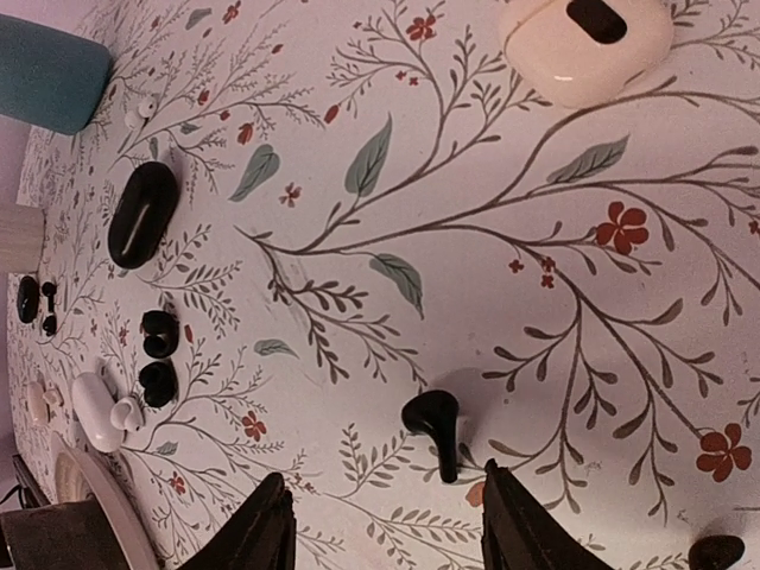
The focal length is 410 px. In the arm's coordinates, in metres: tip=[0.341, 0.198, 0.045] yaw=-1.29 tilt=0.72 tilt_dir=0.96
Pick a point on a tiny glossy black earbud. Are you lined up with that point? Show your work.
Tiny glossy black earbud: at (434, 431)
Spot straight below the gripper: (430, 456)
Gap right in the picture ≈ 0.003 m
Gap up in the picture ≈ 0.010 m
Picture right, in the arm's axes = (cos(yaw), sin(yaw)) = (cos(-1.29), sin(-1.29)) = (0.277, -0.961)
Picture up, in the arm's axes = (-sin(yaw), cos(yaw)) = (0.961, 0.277)
Move = gap right × picture right + gap up × picture up = 0.003 × (0.277, -0.961) + 0.010 × (0.961, 0.277) = (0.010, 0.000) m
Target = tip + move = (0.341, 0.198) + (0.010, 0.000) = (0.351, 0.198) m
Length of the move = √(0.010² + 0.000²) = 0.010 m
Lined up (within 0.02 m)? 0.010 < 0.02, so yes
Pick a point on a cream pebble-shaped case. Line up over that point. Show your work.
Cream pebble-shaped case: at (582, 49)
Spot straight below the gripper: (430, 456)
Gap right in the picture ≈ 0.057 m
Gap up in the picture ≈ 0.114 m
Picture right, in the arm's axes = (cos(yaw), sin(yaw)) = (cos(-1.29), sin(-1.29)) = (0.277, -0.961)
Picture up, in the arm's axes = (-sin(yaw), cos(yaw)) = (0.961, 0.277)
Move = gap right × picture right + gap up × picture up = 0.057 × (0.277, -0.961) + 0.114 × (0.961, 0.277) = (0.125, -0.023) m
Target = tip + move = (0.341, 0.198) + (0.125, -0.023) = (0.466, 0.175) m
Length of the move = √(0.125² + (-0.023)²) = 0.127 m
Already lined up (within 0.02 m)? 0.127 ≥ 0.02, so no
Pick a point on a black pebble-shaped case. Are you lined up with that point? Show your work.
Black pebble-shaped case: at (144, 214)
Spot straight below the gripper: (430, 456)
Gap right in the picture ≈ -0.155 m
Gap up in the picture ≈ 0.102 m
Picture right, in the arm's axes = (cos(yaw), sin(yaw)) = (cos(-1.29), sin(-1.29)) = (0.277, -0.961)
Picture up, in the arm's axes = (-sin(yaw), cos(yaw)) = (0.961, 0.277)
Move = gap right × picture right + gap up × picture up = -0.155 × (0.277, -0.961) + 0.102 × (0.961, 0.277) = (0.055, 0.177) m
Target = tip + move = (0.341, 0.198) + (0.055, 0.177) = (0.396, 0.375) m
Length of the move = √(0.055² + 0.177²) = 0.185 m
Lined up (within 0.02 m)? 0.185 ≥ 0.02, so no
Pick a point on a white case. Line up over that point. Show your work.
White case: at (96, 410)
Spot straight below the gripper: (430, 456)
Gap right in the picture ≈ -0.229 m
Gap up in the picture ≈ -0.016 m, after correcting for the viewing angle (in raw pixels, the point is above the landing spot)
Picture right, in the arm's axes = (cos(yaw), sin(yaw)) = (cos(-1.29), sin(-1.29)) = (0.277, -0.961)
Picture up, in the arm's axes = (-sin(yaw), cos(yaw)) = (0.961, 0.277)
Move = gap right × picture right + gap up × picture up = -0.229 × (0.277, -0.961) + (-0.016) × (0.961, 0.277) = (-0.079, 0.216) m
Target = tip + move = (0.341, 0.198) + (-0.079, 0.216) = (0.262, 0.414) m
Length of the move = √((-0.079)² + 0.216²) = 0.230 m
Already lined up (within 0.02 m)? 0.230 ≥ 0.02, so no
